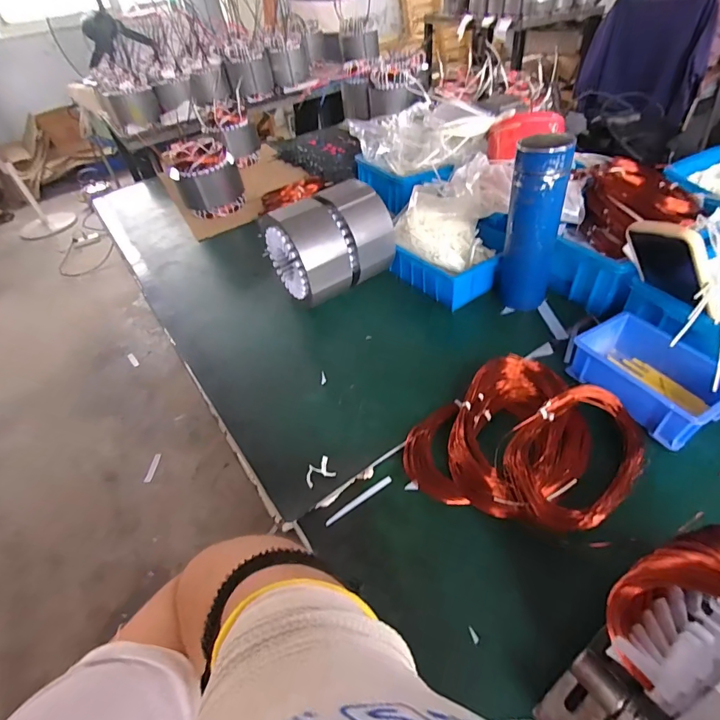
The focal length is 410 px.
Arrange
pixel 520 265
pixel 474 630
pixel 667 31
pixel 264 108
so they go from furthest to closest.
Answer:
pixel 667 31
pixel 264 108
pixel 520 265
pixel 474 630

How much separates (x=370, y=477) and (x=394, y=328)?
24.6 centimetres

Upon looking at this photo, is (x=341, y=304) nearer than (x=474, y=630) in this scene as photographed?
No

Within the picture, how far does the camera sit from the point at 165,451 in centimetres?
143.3

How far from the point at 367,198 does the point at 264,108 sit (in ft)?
4.272

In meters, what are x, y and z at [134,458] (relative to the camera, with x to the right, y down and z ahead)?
(-0.865, 0.380, 1.557)

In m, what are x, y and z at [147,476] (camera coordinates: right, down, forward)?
(-0.737, 0.404, 1.405)

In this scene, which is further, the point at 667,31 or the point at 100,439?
the point at 667,31

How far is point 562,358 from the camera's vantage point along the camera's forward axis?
0.524 m

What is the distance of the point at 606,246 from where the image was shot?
0.620 m

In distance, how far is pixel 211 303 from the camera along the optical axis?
0.717m

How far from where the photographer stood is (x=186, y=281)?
800 mm

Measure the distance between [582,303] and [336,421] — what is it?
0.384m

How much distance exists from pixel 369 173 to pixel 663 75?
2016 mm

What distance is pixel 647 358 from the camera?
1.621 ft

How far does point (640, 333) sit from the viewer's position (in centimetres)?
50.0

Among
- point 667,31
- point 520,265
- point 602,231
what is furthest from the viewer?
point 667,31

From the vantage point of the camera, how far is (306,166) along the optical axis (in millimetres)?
1093

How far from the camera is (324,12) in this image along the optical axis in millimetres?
1966

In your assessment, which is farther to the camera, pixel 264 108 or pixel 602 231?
pixel 264 108

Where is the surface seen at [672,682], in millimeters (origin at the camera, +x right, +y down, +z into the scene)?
(163, 168, 212)

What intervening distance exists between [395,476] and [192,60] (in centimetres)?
172.1

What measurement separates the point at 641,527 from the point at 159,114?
1759 millimetres
